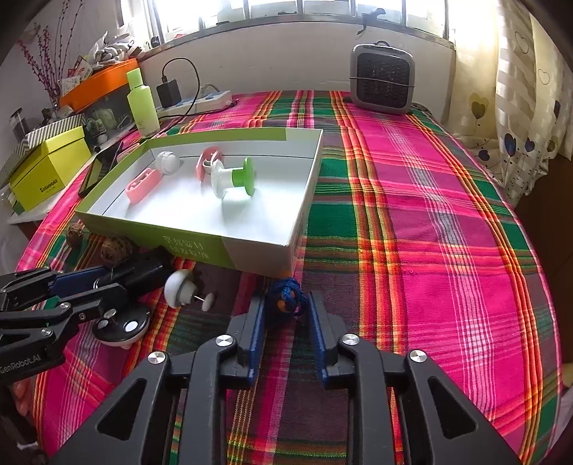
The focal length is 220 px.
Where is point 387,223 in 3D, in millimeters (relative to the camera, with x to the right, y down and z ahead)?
(79, -7, 164)

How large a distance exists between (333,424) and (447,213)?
18.9 cm

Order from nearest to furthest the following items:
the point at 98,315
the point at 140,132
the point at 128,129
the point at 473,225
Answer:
the point at 98,315 < the point at 473,225 < the point at 140,132 < the point at 128,129

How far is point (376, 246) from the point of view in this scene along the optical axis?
15.1 cm

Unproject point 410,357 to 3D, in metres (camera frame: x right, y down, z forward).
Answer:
(0.045, 0.045, 0.063)

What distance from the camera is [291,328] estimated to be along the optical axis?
0.390 feet

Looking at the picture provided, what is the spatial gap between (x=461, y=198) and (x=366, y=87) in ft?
0.861

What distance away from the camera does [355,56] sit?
28.8 centimetres

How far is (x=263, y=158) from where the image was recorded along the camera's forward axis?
23.5cm

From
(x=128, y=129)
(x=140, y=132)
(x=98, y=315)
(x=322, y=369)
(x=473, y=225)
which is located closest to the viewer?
(x=322, y=369)

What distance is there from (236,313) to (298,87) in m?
0.608

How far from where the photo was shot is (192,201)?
0.652 ft

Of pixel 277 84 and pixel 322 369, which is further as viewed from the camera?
pixel 277 84

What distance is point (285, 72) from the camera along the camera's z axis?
1.642 ft

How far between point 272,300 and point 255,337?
0.119 ft

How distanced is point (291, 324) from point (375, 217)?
10.5cm

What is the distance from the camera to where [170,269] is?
14.1 cm

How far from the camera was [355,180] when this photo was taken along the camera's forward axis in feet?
0.658

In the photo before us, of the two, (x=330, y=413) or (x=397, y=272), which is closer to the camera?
(x=330, y=413)

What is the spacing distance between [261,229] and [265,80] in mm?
553

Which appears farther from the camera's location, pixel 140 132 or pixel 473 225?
pixel 140 132

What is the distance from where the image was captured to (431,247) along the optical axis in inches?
5.71

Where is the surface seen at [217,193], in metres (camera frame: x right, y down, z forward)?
(-0.058, -0.034, 0.182)
